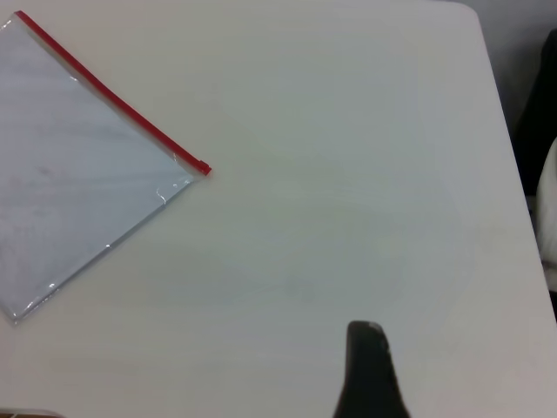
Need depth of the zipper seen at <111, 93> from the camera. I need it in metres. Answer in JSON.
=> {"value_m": 0.618}
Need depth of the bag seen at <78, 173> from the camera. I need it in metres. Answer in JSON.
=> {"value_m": 0.558}
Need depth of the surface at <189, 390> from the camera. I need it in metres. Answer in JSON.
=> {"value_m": 0.448}
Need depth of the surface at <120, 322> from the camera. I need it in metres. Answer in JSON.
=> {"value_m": 0.476}
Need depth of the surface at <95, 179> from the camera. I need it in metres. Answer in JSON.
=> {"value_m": 0.555}
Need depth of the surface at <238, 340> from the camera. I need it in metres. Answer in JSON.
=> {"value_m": 0.473}
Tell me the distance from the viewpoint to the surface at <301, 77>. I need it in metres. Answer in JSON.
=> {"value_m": 0.655}
